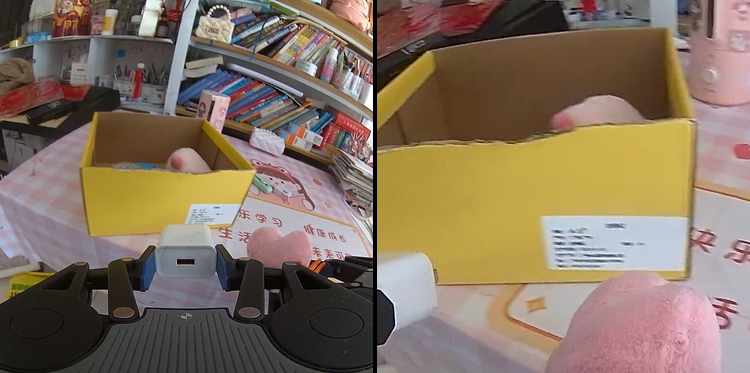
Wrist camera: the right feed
Input: Need depth of the cylinder-shaped appliance at (724, 36) from the camera.
A) 494 mm
B) 834 mm
C) 1408 mm
Output: A)
Input: The spot at (533, 217) and the spot at (457, 366): which is further from the camera?
A) the spot at (457, 366)
B) the spot at (533, 217)
Output: A)
Input: Along the viewing direction, how far away is the spot at (536, 8)?
A) 871 mm
B) 2012 mm
C) 573 mm
D) 1324 mm
Output: A)
